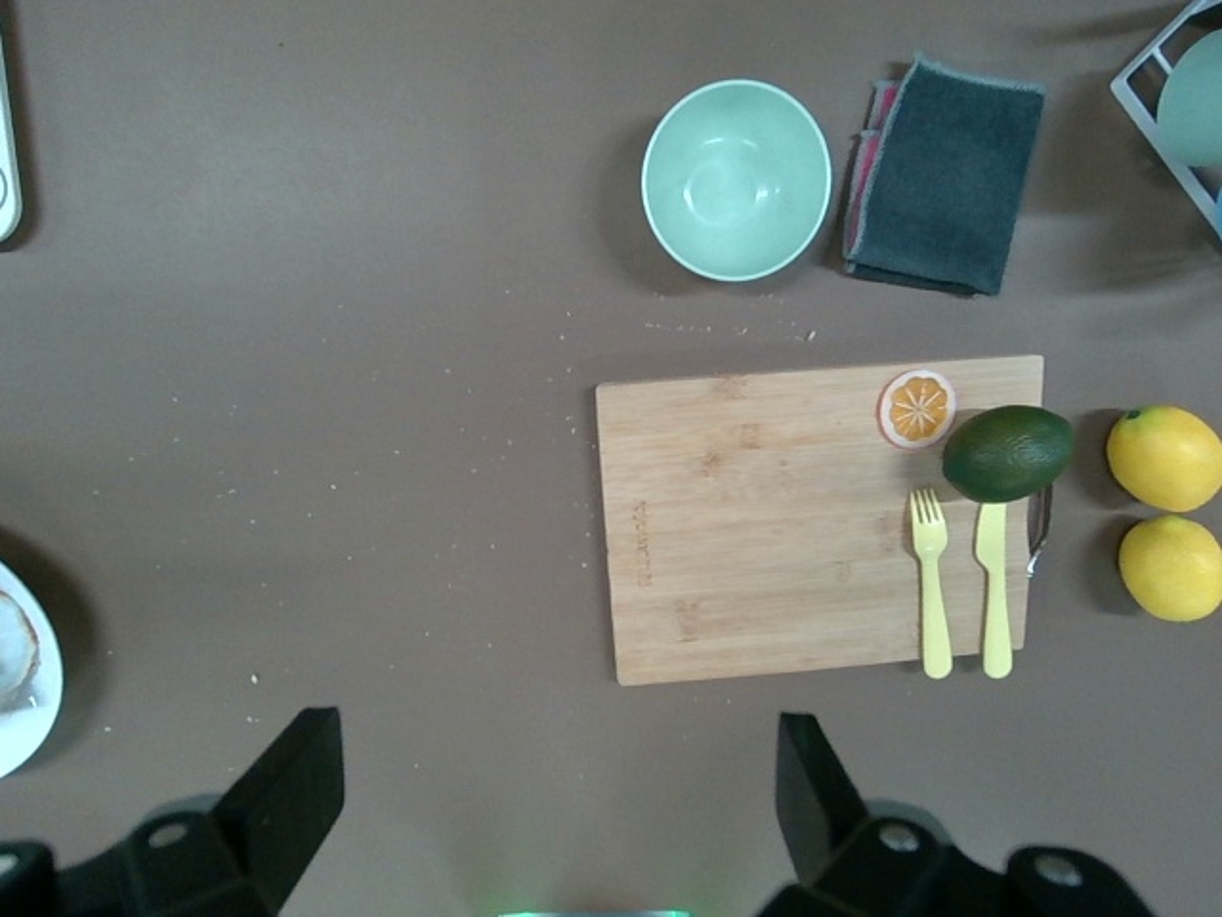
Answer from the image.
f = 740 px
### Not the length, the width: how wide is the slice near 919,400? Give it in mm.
I'd estimate 56 millimetres.

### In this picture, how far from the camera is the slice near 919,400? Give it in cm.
About 54 centimetres.

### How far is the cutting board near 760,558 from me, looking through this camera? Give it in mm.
Close to 561 millimetres.

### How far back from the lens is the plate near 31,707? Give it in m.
Estimated at 0.55 metres.

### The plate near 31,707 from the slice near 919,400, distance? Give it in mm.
About 695 millimetres apart.

